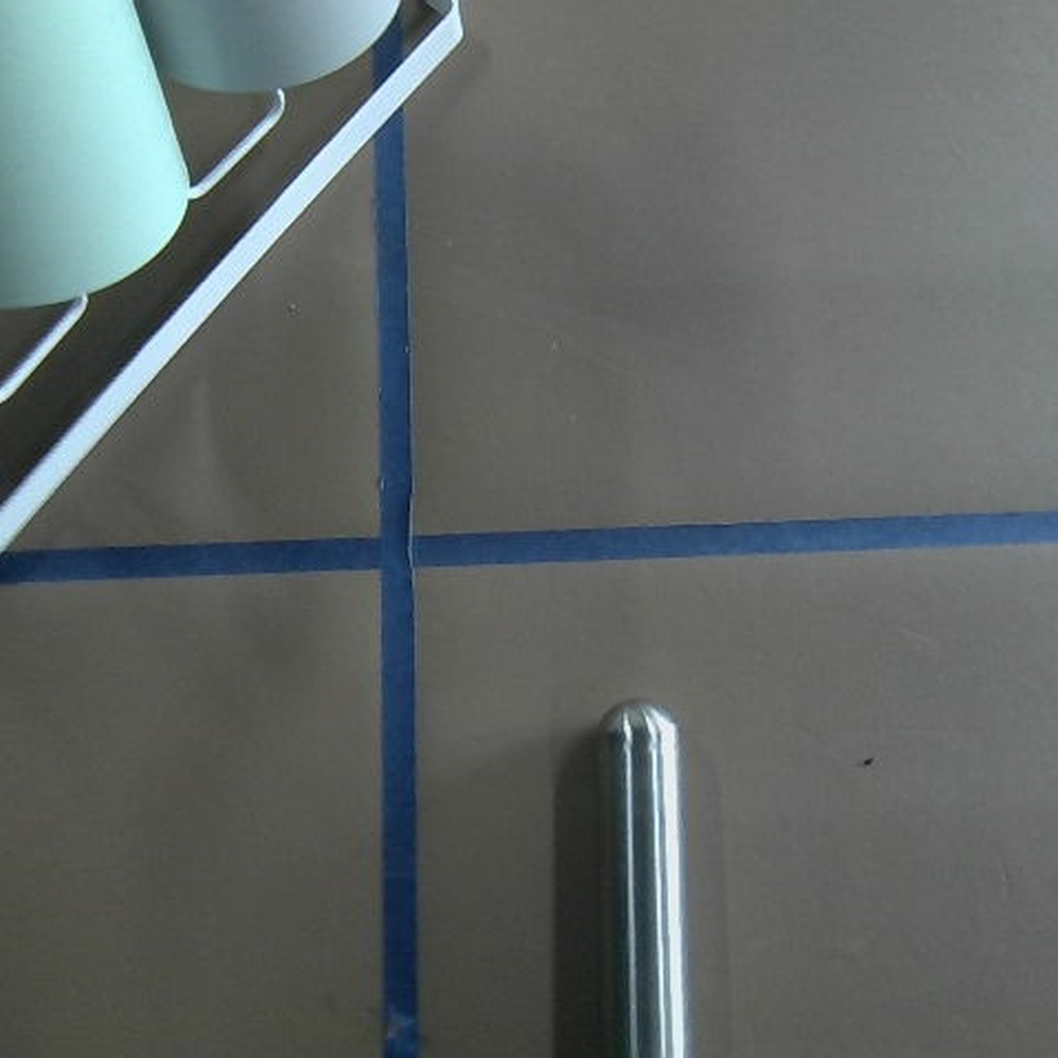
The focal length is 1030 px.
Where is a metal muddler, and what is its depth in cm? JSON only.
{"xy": [644, 913], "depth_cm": 27.8}
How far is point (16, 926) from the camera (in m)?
0.288
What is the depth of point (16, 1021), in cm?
28.4
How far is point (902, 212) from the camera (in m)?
0.326
